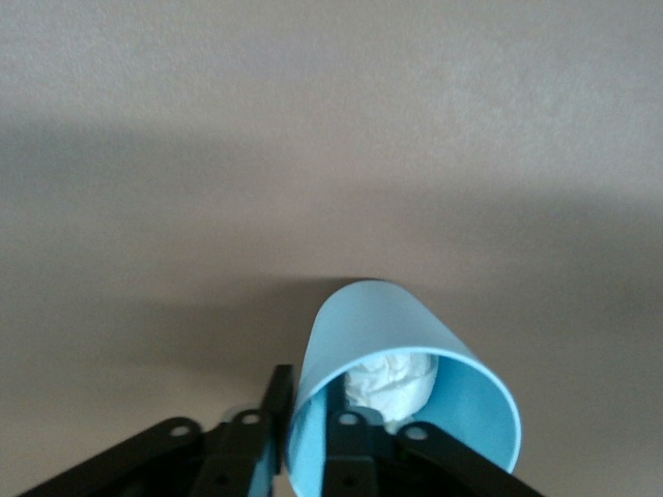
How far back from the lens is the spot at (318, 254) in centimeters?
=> 18.8 centimeters
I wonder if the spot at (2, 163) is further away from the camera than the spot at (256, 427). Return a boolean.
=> True
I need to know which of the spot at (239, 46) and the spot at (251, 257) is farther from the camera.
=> The spot at (251, 257)
